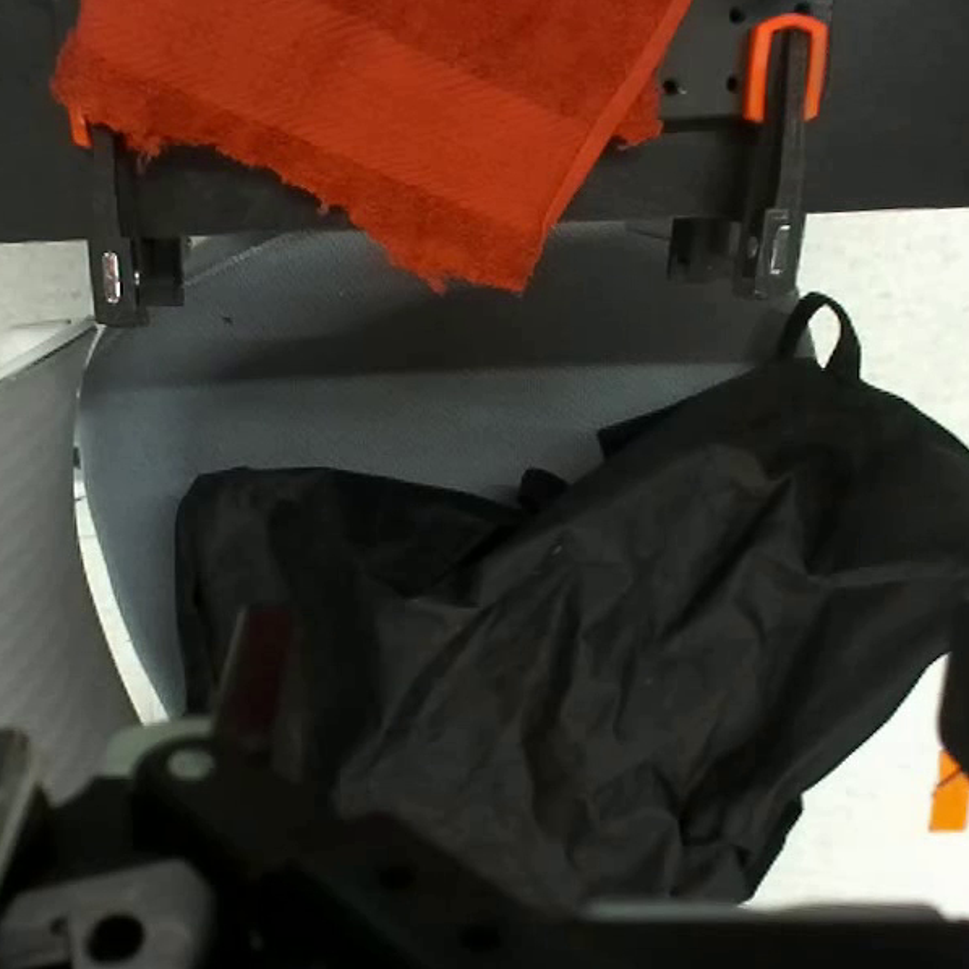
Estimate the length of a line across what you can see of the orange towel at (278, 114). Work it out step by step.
Actual size ≈ 22.2 cm
Endpoints: (75, 114), (653, 114)
Apparent size = 653 − 75 = 578 px
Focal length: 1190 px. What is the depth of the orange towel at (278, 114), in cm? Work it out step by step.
Depth = focal length × actual size / apparent size = 1190 × 22.2 / 578 = 45.7 cm
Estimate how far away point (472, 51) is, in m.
0.456
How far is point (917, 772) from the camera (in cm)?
143.0
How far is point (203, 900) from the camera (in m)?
0.107
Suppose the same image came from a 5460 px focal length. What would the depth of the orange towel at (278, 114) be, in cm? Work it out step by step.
Depth = focal length × actual size / apparent size = 5460 × 22.2 / 578 = 209.7 cm
